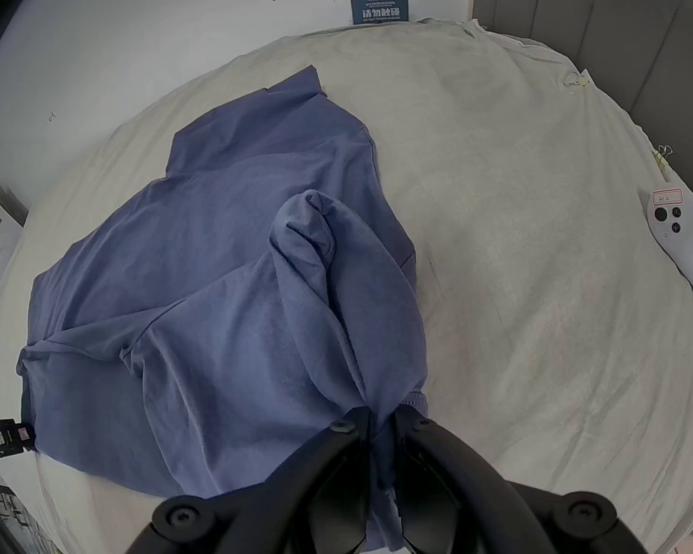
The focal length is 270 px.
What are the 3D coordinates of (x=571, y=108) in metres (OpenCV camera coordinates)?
(0.277, -0.228, 0.213)

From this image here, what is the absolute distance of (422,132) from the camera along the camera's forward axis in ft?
0.731

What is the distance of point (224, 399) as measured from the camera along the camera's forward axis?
159 millimetres

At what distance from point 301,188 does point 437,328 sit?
0.141 m

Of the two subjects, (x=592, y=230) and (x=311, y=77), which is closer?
(x=592, y=230)

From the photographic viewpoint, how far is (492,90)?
24.7 centimetres

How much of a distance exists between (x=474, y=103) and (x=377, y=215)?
20.4 cm

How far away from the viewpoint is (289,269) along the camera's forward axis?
0.472ft

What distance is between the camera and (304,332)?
0.436ft

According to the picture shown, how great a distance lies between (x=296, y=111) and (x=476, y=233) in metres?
0.220

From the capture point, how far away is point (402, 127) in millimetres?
230

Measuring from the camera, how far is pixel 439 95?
0.252 meters

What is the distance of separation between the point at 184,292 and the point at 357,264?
14.8 centimetres

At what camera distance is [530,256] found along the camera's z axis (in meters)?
0.154

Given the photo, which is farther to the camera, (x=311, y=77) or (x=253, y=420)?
(x=311, y=77)

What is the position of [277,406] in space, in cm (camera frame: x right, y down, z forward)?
(-4.3, 7.6, 14.5)

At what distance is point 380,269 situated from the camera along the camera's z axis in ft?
0.447

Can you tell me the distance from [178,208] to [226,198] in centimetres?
6.5

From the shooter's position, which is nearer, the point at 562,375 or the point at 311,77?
the point at 562,375

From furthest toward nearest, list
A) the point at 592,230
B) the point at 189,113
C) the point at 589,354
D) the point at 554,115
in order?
the point at 189,113 → the point at 554,115 → the point at 592,230 → the point at 589,354

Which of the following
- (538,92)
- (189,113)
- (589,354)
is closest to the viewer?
(589,354)

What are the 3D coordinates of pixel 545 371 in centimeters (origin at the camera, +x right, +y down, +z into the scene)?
(11.9, 5.7, 12.3)

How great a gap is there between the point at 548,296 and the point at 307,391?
6.45 inches
